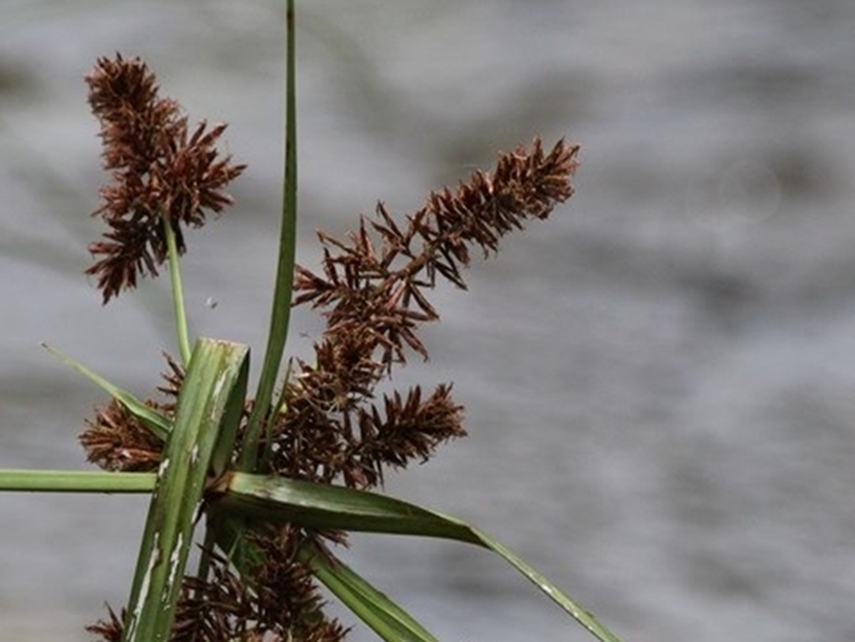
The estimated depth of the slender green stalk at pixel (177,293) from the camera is 42.5 cm.
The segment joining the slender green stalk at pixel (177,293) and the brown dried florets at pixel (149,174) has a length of 2.4 cm.
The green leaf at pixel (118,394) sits 42.2 cm from the camera.
